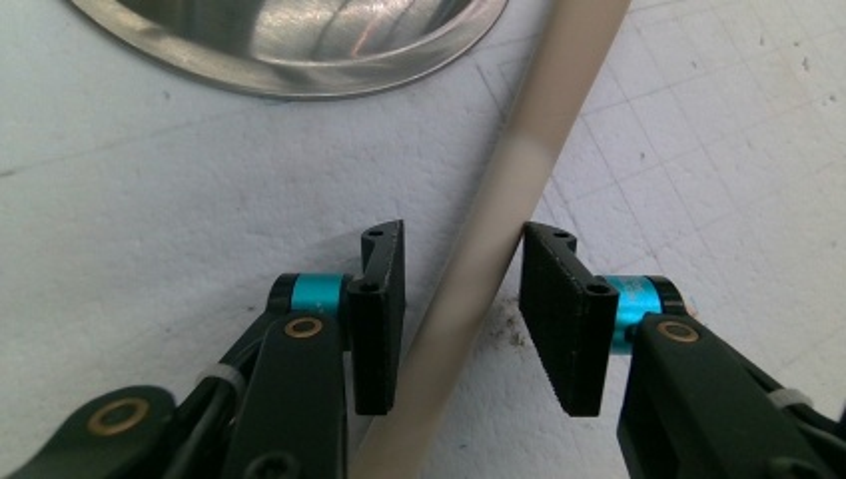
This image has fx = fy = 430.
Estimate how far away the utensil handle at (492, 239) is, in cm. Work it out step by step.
Physical size ≈ 1.2 cm
Edges: (463, 227), (514, 249)
Size in the image = √((514 - 463)² + (249 - 227)²) = 56 px
Distance = focal length × physical size / size in the image = 430 × 1.2 / 56 = 9.2 cm
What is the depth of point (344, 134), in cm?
11.4
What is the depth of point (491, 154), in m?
0.12
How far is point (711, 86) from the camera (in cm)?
15.0
